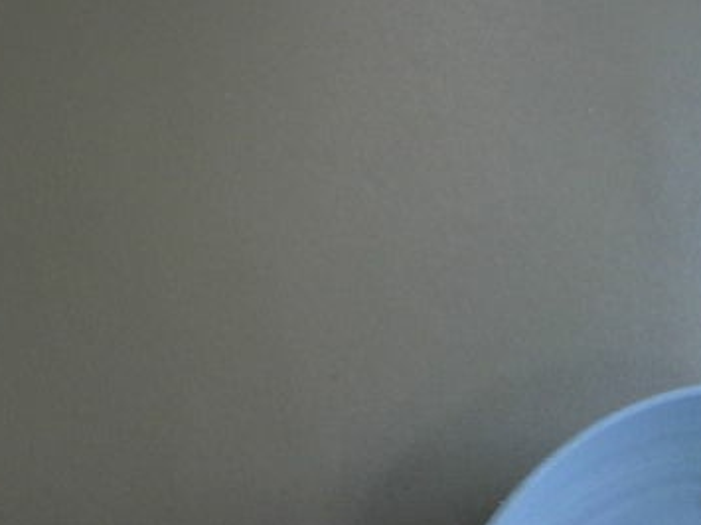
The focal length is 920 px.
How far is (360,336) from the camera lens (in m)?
0.250

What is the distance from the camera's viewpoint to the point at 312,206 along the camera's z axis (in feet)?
0.857

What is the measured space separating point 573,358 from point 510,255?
3.5 cm

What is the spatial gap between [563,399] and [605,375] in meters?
0.017

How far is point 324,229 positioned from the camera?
0.260 meters

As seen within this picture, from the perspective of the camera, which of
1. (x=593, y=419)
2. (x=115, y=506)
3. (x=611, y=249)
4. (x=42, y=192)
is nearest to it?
(x=115, y=506)

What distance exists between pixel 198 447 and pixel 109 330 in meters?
0.037

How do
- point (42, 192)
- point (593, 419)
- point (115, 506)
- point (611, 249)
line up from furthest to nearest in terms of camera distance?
point (611, 249) > point (593, 419) > point (42, 192) > point (115, 506)

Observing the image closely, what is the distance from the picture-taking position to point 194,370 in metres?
0.233

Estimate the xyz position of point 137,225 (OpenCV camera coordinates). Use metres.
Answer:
(-0.057, -0.010, 0.243)

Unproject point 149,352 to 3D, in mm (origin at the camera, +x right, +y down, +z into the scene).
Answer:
(-51, 23, 231)

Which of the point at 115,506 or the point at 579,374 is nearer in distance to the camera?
the point at 115,506

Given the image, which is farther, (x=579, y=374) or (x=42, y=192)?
(x=579, y=374)

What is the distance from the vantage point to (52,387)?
22.1 cm

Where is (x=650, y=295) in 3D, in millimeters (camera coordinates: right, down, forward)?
(92, 10, 285)

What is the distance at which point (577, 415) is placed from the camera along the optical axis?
10.29 inches

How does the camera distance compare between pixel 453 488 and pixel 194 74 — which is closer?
pixel 453 488

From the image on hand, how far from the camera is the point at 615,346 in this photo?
0.899 ft

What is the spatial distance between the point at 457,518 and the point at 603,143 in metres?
0.135

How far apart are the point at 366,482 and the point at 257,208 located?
3.15 inches

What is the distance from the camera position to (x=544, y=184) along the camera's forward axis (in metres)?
0.289

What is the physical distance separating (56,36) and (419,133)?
11.1 centimetres

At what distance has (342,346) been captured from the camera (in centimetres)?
24.8
